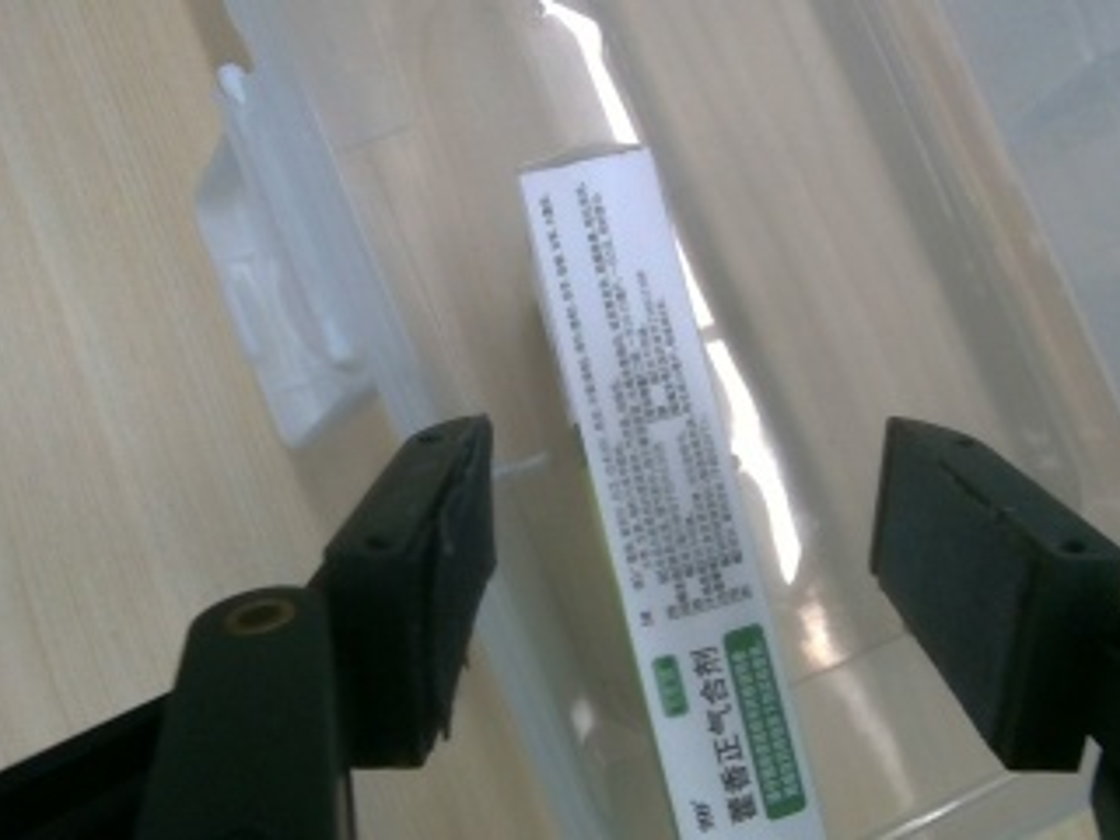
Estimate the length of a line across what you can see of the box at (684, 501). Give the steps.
Real span ≈ 2.7 cm
Edges: (603, 522), (735, 489)
Span in the image = √((735 - 603)² + (522 - 489)²) = 136 px
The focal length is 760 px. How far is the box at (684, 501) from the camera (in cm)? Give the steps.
Depth = focal length · real span / span in the image = 760 · 2.7 / 136 = 15.1 cm
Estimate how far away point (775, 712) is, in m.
0.14
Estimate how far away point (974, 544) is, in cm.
8.0
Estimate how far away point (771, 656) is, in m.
0.14
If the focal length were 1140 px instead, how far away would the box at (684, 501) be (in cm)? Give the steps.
Depth = focal length · real span / span in the image = 1140 · 2.7 / 136 = 22.6 cm
